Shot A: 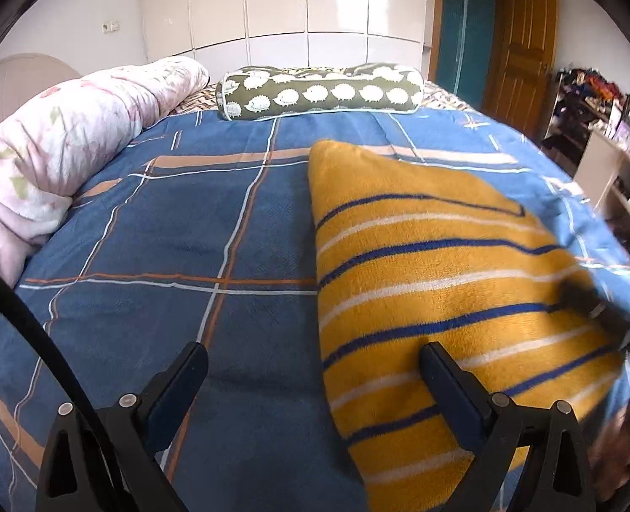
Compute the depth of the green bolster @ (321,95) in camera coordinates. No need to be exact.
0.41m.
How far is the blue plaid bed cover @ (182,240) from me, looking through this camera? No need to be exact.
0.22m.
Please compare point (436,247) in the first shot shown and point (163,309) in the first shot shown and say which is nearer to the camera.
Point (436,247) in the first shot shown.
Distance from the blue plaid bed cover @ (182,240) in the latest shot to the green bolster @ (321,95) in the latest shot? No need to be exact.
0.37m.
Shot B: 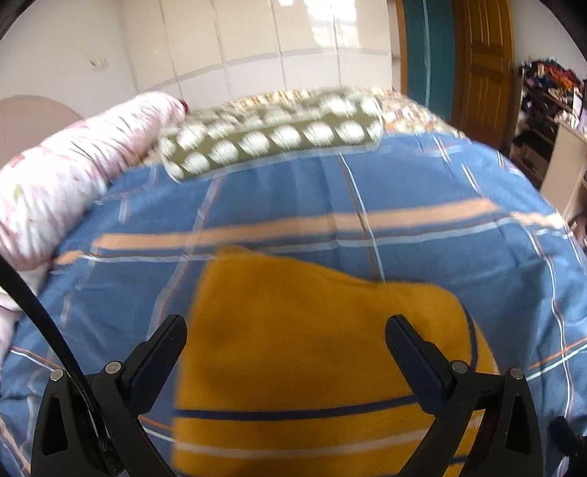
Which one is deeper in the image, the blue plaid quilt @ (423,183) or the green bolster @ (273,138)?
The green bolster.
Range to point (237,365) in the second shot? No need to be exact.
0.11m.
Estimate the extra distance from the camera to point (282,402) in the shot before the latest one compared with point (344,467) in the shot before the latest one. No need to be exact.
0.03m.
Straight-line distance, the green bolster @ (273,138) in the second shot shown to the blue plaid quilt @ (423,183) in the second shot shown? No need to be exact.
0.24m.
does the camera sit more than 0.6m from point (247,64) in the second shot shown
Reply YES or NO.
YES.
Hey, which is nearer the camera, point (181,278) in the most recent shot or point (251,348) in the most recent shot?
Point (251,348) in the most recent shot.
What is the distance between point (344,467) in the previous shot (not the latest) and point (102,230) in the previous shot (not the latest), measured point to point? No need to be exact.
0.34m.
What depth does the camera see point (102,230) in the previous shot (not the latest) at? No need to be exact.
0.24m.
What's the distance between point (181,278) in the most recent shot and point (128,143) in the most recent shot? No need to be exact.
0.54m.
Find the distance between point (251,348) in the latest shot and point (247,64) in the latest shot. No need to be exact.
1.92m.
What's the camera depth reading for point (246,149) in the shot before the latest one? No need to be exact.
0.36m.
